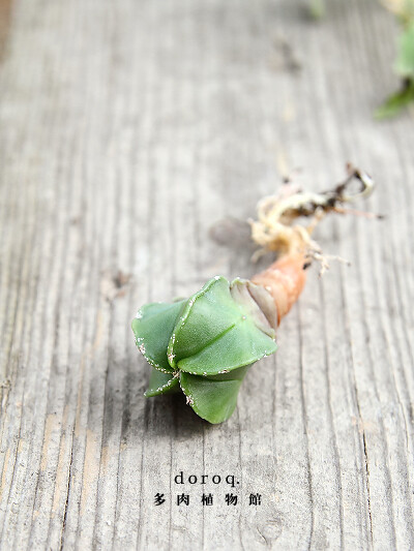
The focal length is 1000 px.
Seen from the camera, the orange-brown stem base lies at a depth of 14.5cm.
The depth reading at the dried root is 16.5cm.
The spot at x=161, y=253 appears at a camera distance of 15.9cm.
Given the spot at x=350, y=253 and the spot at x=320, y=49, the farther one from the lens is the spot at x=320, y=49.
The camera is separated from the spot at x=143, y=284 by 15.4cm.
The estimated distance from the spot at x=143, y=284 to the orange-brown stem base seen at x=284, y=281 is 2.3cm.
